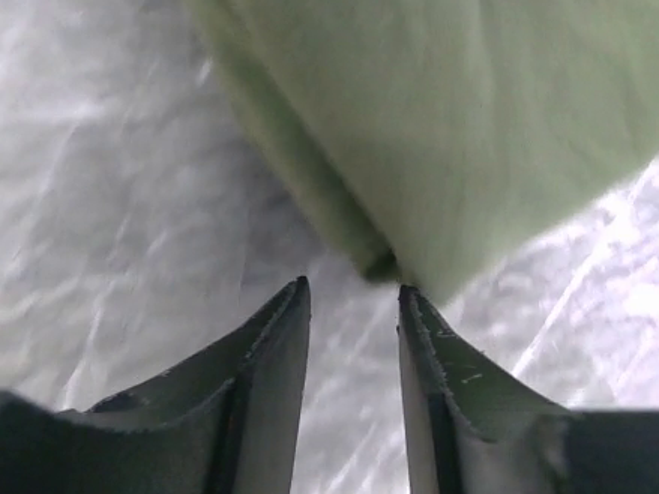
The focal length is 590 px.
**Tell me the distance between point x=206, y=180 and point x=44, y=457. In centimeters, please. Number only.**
10.5

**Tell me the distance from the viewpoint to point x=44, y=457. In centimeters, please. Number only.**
4.0

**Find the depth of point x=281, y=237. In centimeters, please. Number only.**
15.6

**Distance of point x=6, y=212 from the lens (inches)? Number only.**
5.0

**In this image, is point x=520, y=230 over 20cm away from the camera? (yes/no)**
no

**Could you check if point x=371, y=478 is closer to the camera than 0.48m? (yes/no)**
yes

